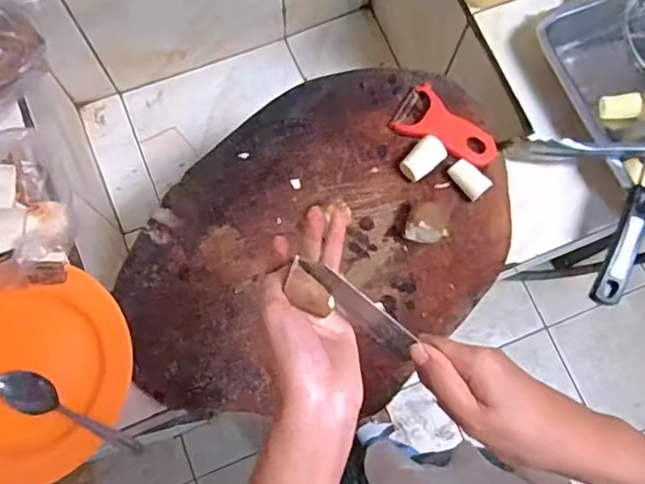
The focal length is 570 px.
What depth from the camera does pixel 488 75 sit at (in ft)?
2.294

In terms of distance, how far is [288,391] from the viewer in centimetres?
32.7

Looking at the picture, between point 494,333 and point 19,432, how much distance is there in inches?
42.88

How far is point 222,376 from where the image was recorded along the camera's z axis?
0.546 metres

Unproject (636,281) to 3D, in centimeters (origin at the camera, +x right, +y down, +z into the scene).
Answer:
(77.2, 9.6, 140.2)

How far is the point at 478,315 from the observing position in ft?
4.545

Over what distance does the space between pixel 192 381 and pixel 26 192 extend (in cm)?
25.7

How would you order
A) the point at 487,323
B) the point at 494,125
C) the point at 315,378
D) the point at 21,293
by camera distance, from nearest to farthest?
the point at 315,378 → the point at 21,293 → the point at 494,125 → the point at 487,323

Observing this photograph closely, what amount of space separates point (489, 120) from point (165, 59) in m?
0.532

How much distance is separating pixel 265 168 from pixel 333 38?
1.586ft

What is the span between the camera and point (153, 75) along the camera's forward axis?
0.946m

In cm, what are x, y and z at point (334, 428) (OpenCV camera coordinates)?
(0.7, 10.8, 32.9)

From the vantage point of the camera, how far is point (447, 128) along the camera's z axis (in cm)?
61.8

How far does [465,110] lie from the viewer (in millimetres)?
648

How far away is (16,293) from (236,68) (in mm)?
563

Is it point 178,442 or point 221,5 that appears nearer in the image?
point 221,5

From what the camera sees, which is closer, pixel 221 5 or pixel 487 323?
pixel 221 5

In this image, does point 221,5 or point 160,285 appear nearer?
point 160,285

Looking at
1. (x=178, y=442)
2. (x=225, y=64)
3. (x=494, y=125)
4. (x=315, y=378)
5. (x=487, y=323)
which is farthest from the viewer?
(x=487, y=323)

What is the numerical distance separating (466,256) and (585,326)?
915mm

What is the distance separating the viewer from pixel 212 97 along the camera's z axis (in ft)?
3.144

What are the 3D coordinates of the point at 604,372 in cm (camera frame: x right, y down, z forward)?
(65.6, 30.5, 132.8)

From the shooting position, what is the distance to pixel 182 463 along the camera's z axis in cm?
124.6
